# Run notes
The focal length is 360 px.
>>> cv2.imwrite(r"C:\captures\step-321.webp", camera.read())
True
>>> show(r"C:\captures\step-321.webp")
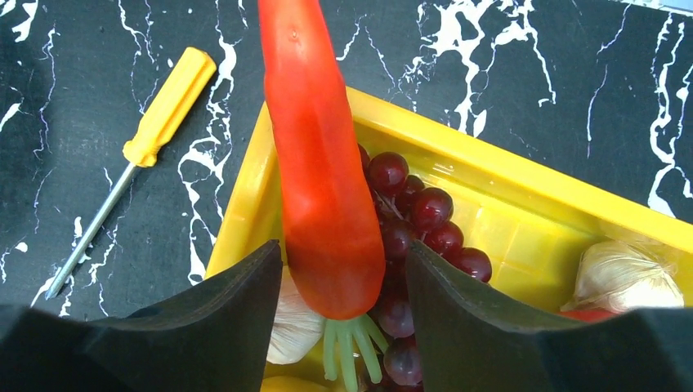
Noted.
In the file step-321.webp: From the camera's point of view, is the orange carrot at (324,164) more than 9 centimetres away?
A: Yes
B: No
A
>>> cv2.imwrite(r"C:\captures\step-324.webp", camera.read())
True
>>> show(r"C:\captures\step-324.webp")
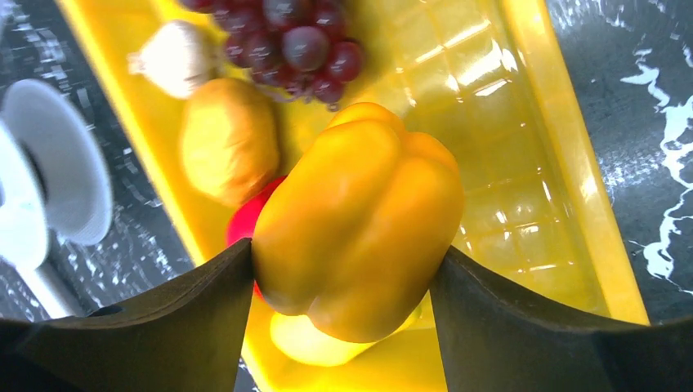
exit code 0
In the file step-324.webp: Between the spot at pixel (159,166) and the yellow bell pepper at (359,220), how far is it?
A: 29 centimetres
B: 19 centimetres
B
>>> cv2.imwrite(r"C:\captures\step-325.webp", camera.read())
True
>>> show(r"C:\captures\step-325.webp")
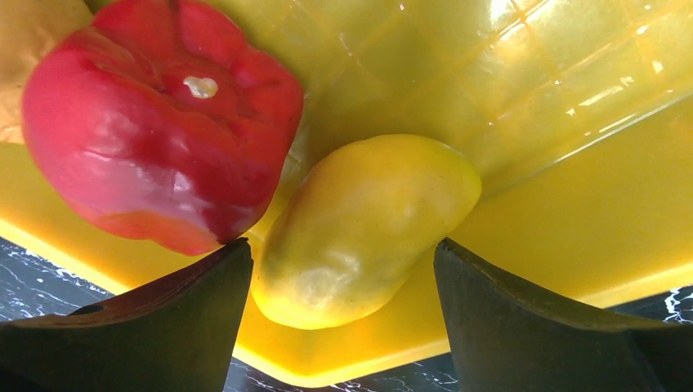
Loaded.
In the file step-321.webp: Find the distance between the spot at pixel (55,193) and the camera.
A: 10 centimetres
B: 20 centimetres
B
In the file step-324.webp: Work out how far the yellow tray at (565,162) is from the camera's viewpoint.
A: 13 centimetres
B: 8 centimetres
A
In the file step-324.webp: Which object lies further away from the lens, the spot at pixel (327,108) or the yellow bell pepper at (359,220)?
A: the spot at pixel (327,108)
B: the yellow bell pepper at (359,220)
A
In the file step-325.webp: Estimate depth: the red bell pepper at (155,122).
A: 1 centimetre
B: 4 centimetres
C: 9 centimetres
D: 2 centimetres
C
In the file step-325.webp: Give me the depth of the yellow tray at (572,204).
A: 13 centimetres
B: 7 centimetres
A
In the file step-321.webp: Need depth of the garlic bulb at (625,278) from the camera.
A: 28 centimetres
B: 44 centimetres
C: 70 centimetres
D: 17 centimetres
D
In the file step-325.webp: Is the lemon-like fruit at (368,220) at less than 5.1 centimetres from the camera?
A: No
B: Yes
A
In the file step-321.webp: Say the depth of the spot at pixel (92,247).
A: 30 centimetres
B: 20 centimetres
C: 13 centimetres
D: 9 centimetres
B
